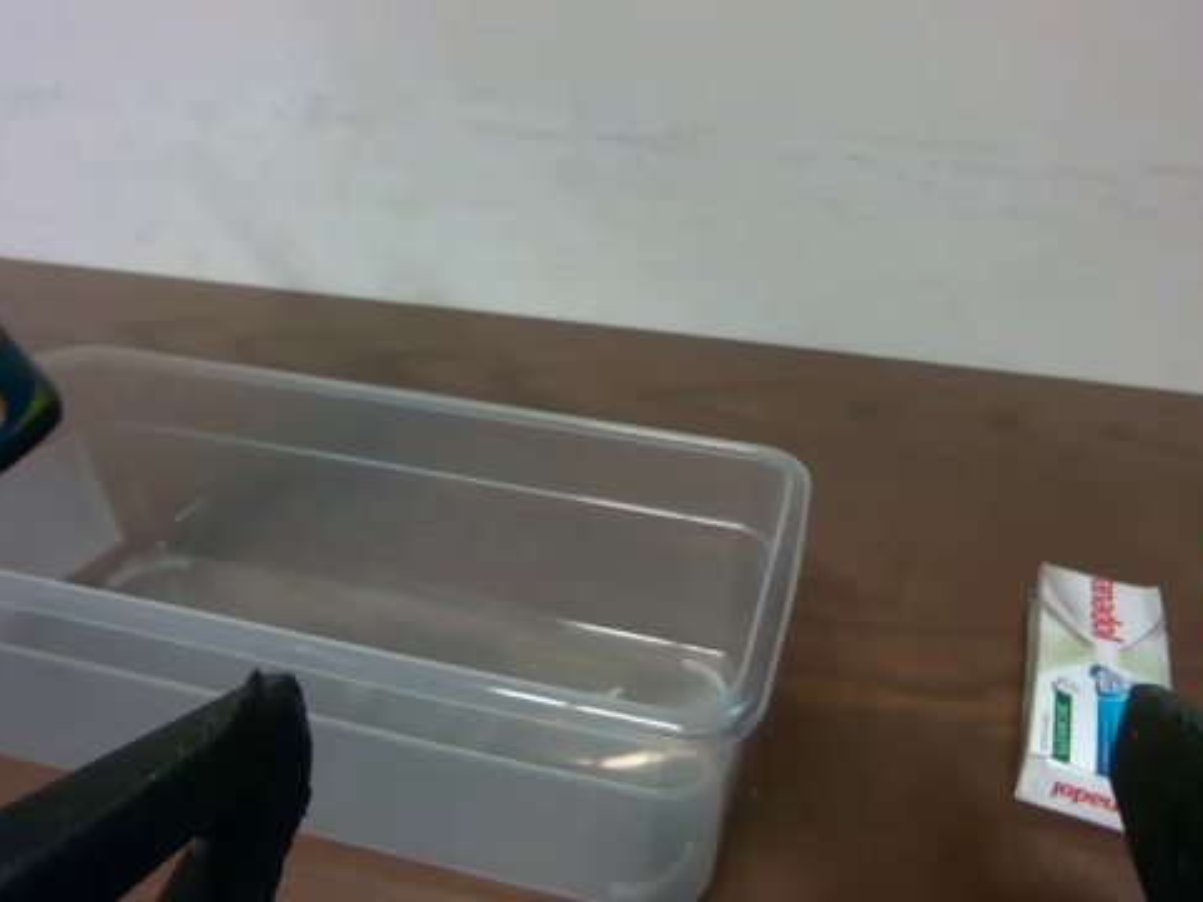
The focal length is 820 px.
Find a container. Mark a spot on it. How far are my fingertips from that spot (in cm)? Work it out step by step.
Where the fingertips would meet: at (707, 746), depth ≈ 9.5 cm
Container: at (507, 572), depth ≈ 34.8 cm
Forward = object depth - fingertip depth = 34.8 - 9.5 = 25.3 cm
Right of the fingertips ≈ -8.6 cm
Down from the fingertips ≈ 1.9 cm
Straight-line distance = √(forward² + right² + down²) = √(25.3² + (-8.6)² + 1.9²) = 26.8 cm
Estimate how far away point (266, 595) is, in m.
0.356
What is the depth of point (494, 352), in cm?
58.7
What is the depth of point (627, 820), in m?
0.219
